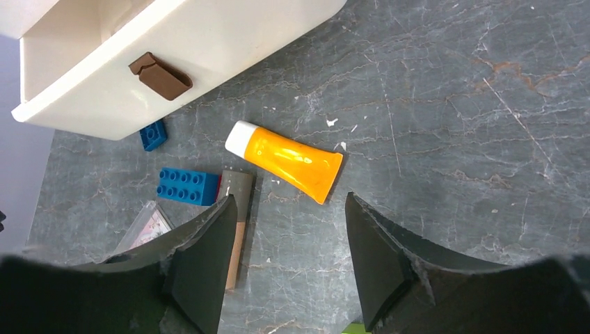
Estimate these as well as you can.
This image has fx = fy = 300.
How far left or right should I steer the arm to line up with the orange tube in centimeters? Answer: 1.1 centimeters to the right
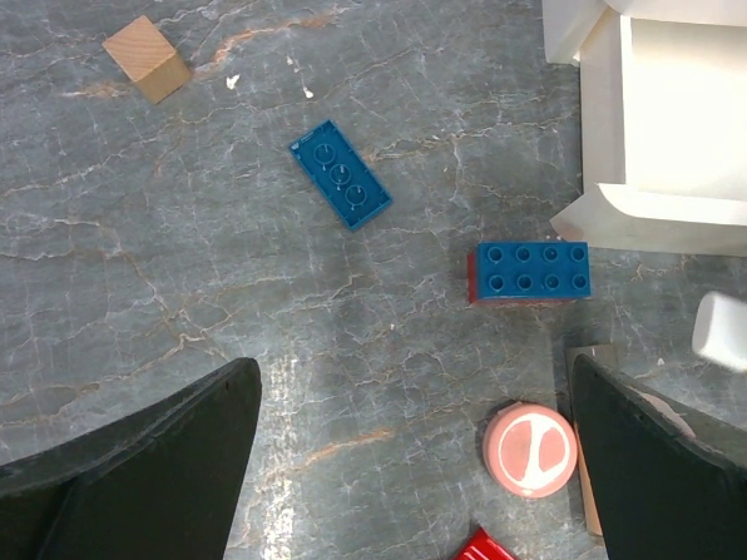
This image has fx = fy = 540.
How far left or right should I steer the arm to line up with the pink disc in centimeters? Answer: 6.5 centimeters to the right
